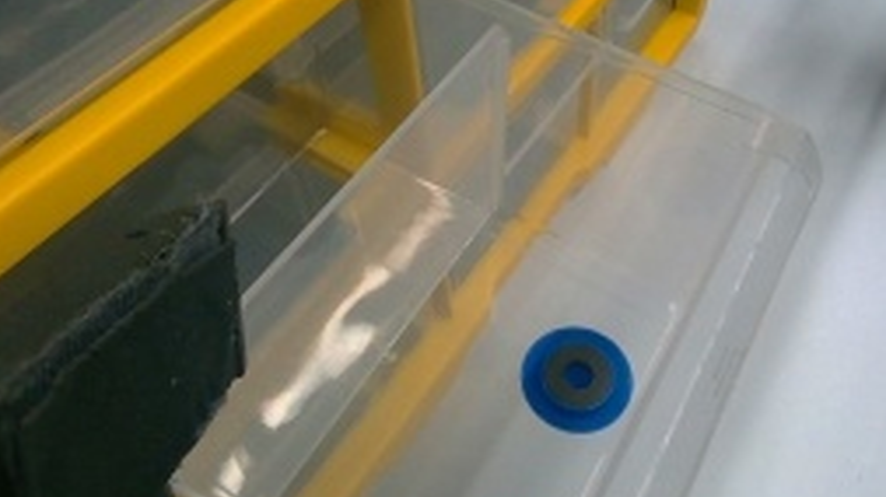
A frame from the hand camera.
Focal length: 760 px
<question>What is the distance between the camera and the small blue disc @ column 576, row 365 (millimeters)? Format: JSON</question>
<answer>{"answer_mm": 200}</answer>
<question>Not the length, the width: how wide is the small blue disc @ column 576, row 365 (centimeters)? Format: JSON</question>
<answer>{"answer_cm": 2.8}</answer>
